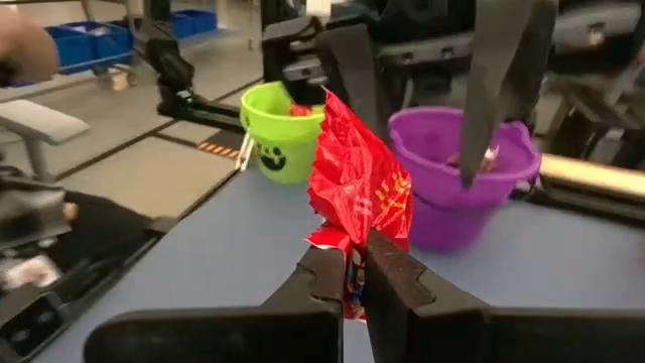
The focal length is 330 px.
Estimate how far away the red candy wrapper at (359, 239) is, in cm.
10.7
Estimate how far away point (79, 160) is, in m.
1.954
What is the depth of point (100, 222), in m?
0.648
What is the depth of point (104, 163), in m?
1.940
